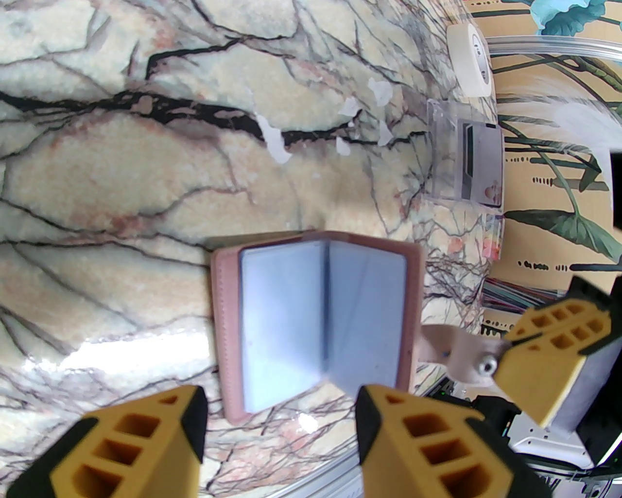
Measured from the camera, is the tape roll at x=468, y=60 farther than the card holder at x=286, y=318?
Yes
Estimate the distance between the camera and point x=314, y=316.
About 18cm
What distance is the striped pack at x=509, y=297 from the camera at?
About 49cm
